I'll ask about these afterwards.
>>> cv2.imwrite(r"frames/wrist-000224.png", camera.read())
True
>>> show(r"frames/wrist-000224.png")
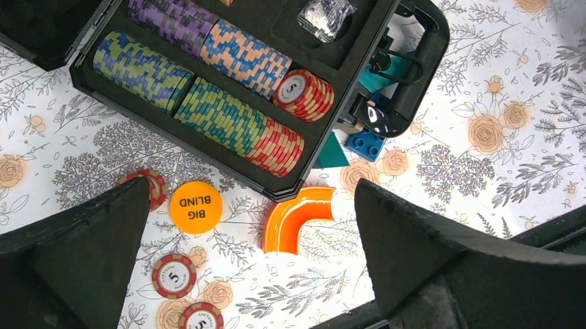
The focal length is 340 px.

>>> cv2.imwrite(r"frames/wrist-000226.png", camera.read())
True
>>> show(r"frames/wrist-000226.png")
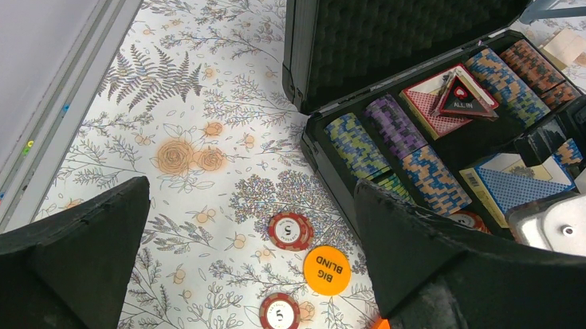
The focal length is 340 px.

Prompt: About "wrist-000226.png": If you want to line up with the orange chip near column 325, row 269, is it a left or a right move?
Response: right

